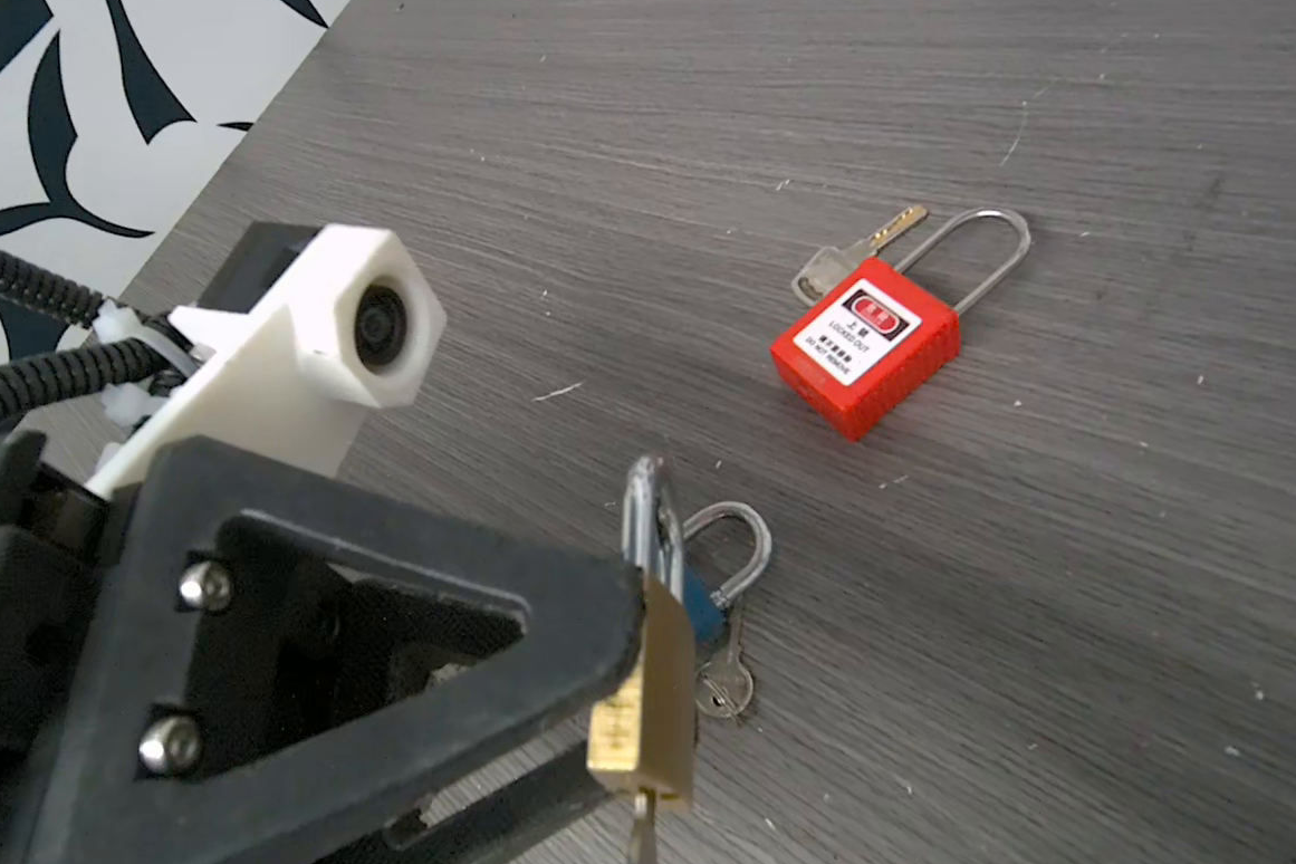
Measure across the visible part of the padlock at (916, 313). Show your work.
Physical size ≈ 4.2 cm
Opposite edges: (869, 258), (953, 356)
Size in the image = √((953 - 869)² + (356 - 258)²) = 129 px
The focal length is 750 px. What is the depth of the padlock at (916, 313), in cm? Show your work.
Depth = focal length · physical size / size in the image = 750 · 4.2 / 129 = 24.4 cm
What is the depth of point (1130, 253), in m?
0.236
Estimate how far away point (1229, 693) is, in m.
0.178
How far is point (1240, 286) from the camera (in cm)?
21.7
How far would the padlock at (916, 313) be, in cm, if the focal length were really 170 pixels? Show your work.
Depth = focal length · physical size / size in the image = 170 · 4.2 / 129 = 5.5 cm
